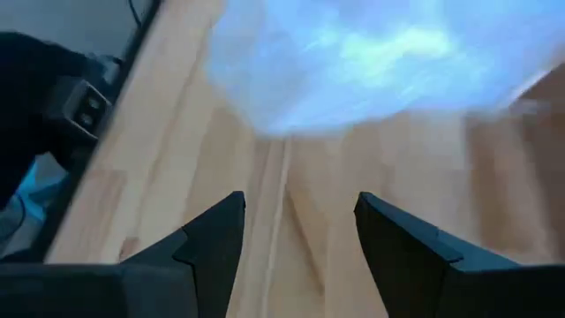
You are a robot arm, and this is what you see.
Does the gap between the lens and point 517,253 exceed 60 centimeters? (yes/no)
No.

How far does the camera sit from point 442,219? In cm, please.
Looks like 26.2 centimeters.

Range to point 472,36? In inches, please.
Approximately 13.8 inches.

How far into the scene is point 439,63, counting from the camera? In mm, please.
It's about 330 millimeters away.

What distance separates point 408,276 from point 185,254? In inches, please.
I'd say 2.2 inches.

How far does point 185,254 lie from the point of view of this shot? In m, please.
Roughly 0.061 meters from the viewpoint.

